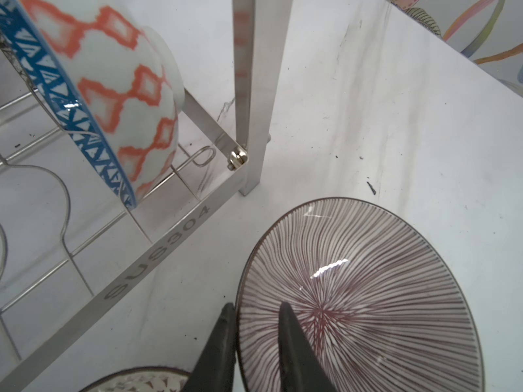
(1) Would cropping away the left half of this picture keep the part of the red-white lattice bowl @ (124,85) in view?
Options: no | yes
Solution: no
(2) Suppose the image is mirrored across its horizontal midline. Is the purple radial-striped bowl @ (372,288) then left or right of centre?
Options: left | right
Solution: right
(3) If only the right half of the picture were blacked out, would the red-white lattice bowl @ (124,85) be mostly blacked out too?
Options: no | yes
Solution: no
